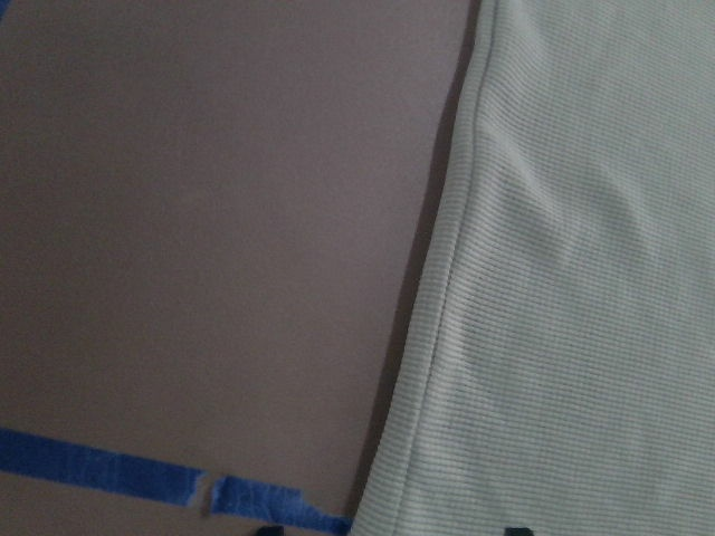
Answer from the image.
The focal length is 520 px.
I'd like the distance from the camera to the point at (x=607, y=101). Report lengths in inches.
7.7 inches
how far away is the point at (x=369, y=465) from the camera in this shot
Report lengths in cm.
15.7 centimetres
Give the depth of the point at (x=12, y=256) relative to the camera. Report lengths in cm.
13.4 centimetres
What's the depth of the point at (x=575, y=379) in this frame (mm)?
180 millimetres
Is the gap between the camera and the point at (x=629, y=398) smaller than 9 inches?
yes
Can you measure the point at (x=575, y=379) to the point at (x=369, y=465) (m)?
0.078 metres
